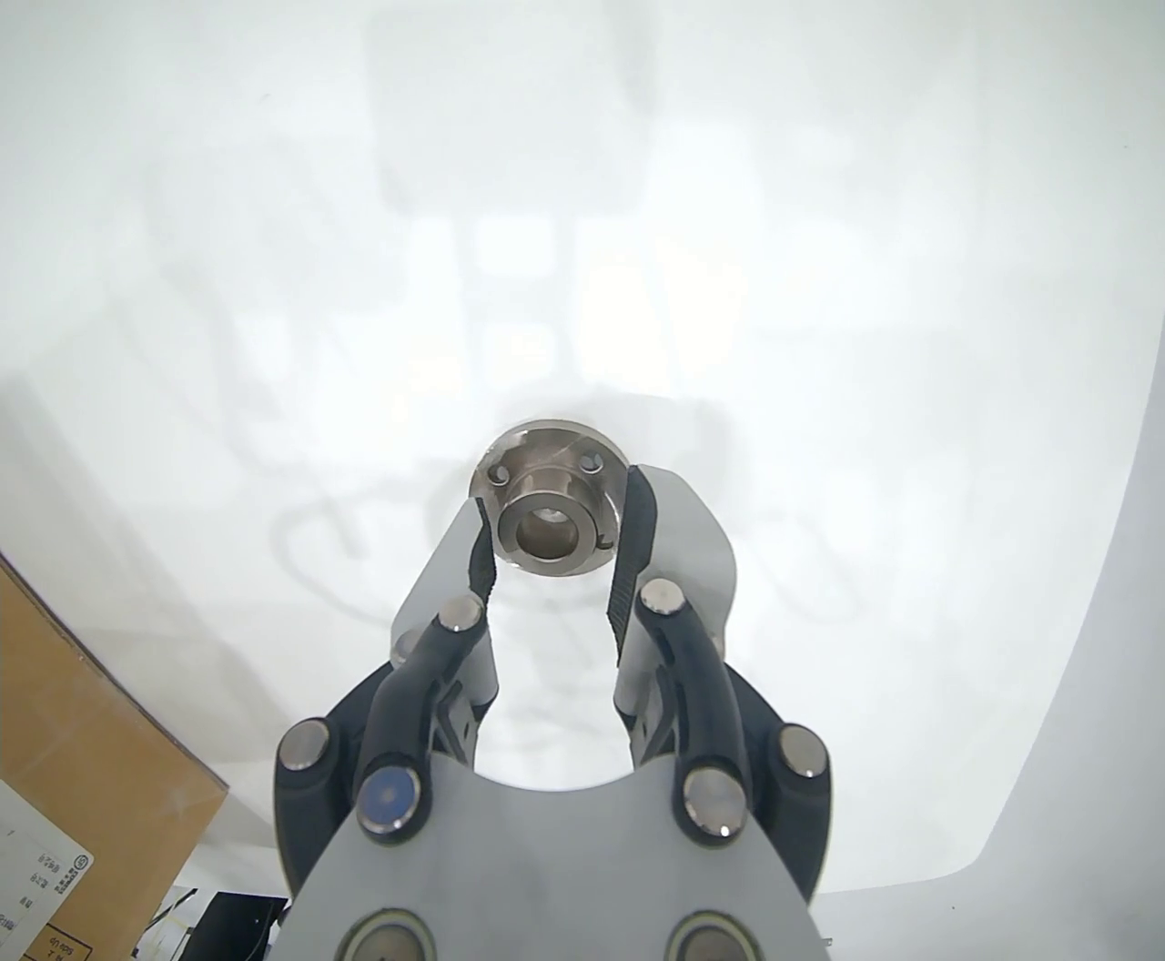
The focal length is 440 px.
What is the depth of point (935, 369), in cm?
11.4
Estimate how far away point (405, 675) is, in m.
0.07
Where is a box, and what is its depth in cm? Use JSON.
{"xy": [119, 809], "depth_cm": 21.7}
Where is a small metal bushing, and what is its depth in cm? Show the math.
Location: (552, 481)
Endpoints: (535, 572), (557, 421)
Apparent size = √((557 − 535)² + (572 − 421)²) = 153 px
Physical size ≈ 4.5 cm
Distance = focal length × physical size / apparent size = 440 × 4.5 / 153 = 12.9 cm
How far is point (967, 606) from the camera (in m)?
0.15
